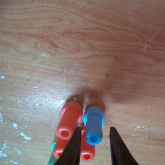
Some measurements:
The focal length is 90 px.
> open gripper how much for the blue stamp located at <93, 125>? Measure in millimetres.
approx. 19 millimeters
